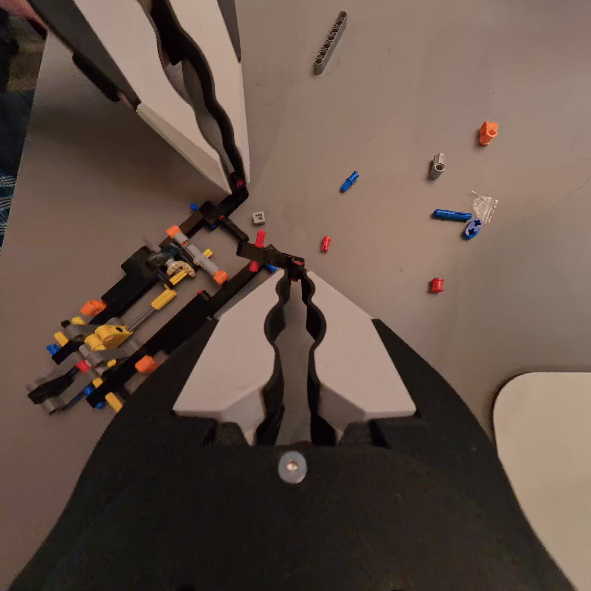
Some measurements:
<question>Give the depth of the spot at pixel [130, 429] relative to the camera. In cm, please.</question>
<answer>5.9</answer>
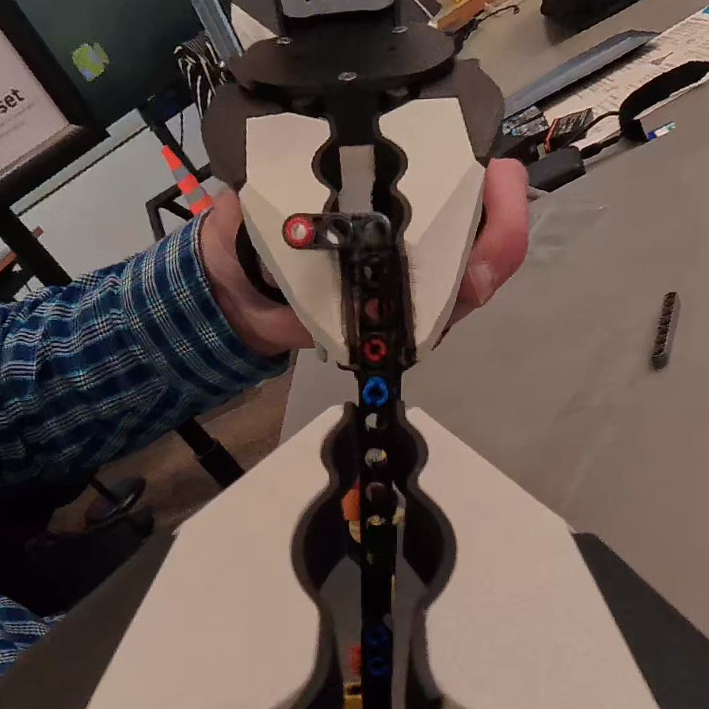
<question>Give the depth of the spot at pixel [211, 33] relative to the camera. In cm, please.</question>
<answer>175.6</answer>
